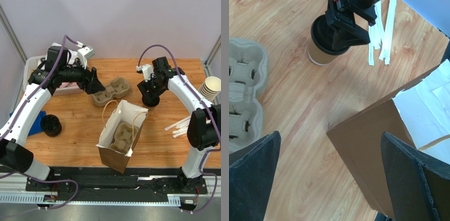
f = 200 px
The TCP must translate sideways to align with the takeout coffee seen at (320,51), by 24 mm to the left.
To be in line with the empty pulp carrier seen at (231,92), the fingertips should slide 177 mm to the left.
